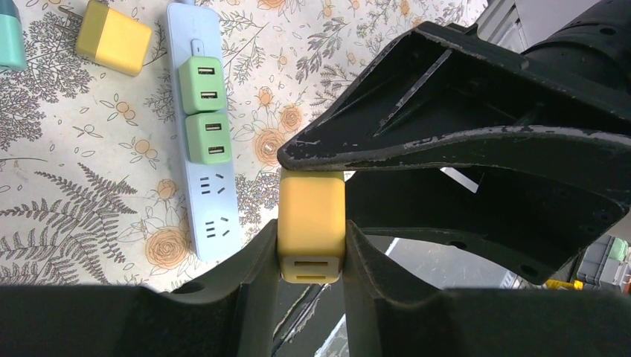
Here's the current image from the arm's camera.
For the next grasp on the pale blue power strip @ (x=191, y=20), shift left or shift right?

left

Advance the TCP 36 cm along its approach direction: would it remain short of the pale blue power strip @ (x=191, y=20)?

No.

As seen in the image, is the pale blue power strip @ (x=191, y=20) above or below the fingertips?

Above.

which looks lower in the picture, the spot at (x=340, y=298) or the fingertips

The spot at (x=340, y=298).

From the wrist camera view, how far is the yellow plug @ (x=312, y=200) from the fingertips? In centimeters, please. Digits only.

2.9

